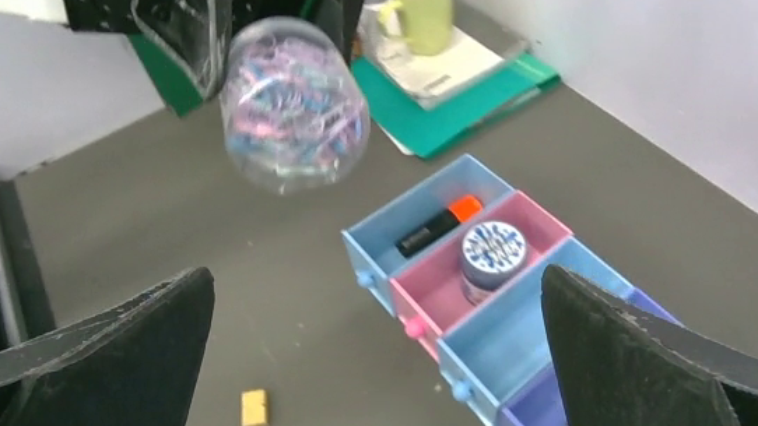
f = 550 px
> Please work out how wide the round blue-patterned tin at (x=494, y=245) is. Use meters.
around 0.068 meters
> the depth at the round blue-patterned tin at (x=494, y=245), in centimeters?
around 52.1 centimeters
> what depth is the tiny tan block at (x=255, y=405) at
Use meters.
around 0.513 meters
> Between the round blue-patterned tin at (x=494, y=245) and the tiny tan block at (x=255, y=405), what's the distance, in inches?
around 10.7 inches
